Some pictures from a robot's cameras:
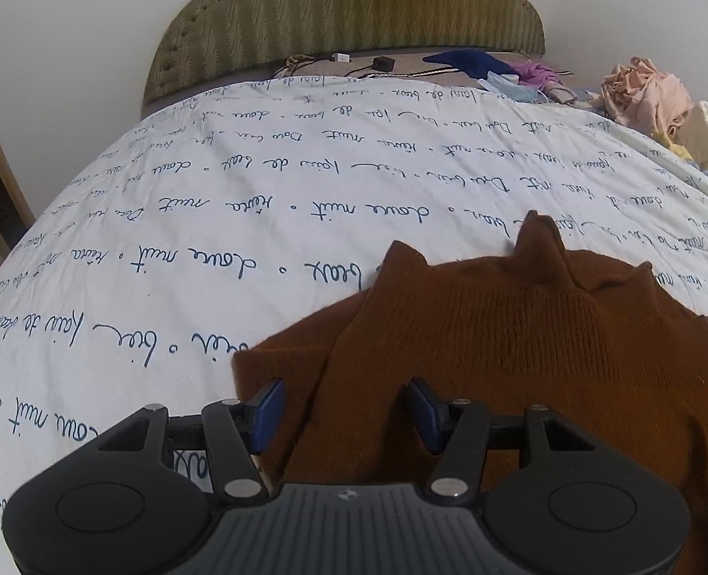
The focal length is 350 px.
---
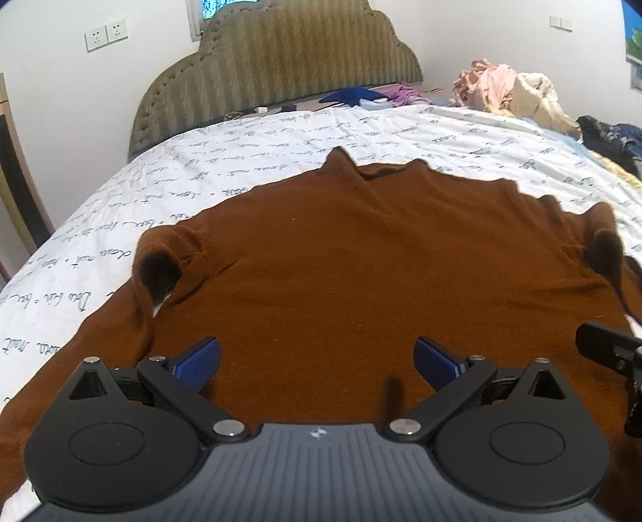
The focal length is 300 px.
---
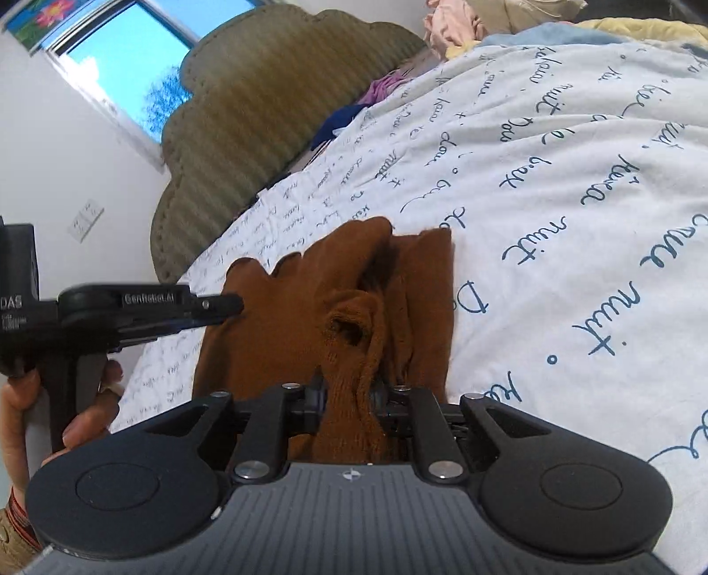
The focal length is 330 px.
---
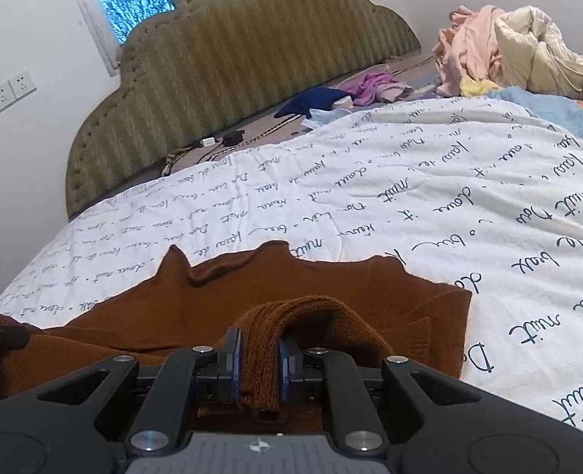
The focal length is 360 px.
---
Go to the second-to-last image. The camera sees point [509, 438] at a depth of 6.3 centimetres.
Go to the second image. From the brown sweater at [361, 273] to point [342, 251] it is 3.3 centimetres.
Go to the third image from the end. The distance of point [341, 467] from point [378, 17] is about 216.7 centimetres.
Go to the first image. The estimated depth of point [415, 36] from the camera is 106.6 centimetres.
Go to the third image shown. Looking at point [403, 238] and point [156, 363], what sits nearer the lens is point [403, 238].
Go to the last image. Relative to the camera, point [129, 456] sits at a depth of 4.9 centimetres.
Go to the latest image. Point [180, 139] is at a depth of 129.1 centimetres.
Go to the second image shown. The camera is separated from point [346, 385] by 16.4 centimetres.
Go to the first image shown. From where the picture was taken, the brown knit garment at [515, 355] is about 17.7 centimetres away.
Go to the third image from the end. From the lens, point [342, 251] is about 26.2 centimetres away.
